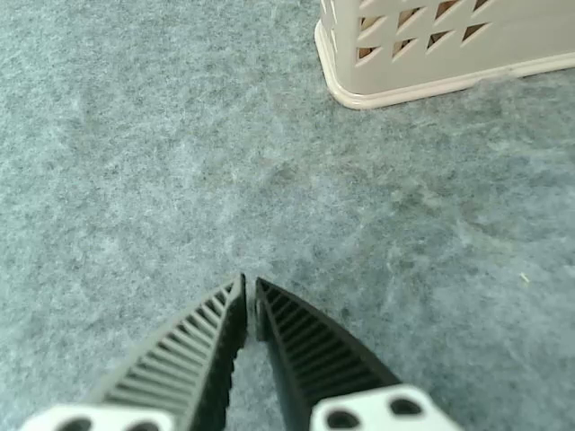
So how far away from us is the surface at (540, 181) in this picture in centimetres? No need to be exact. Leave out the unit.
16
What distance separates the surface at (553, 308) from the surface at (467, 226) in centimetres? No need to be exact. Leave out the unit.
4
Assess if the surface at (467, 226) is at a larger distance from the camera than the surface at (397, 407). Answer yes or no.
Yes
What depth does the camera see the surface at (181, 133) at in centimetres? No need to be exact. Leave out the unit.
19
Between the surface at (265, 69) and the surface at (63, 298), what's closest to the camera?
surface at (63, 298)
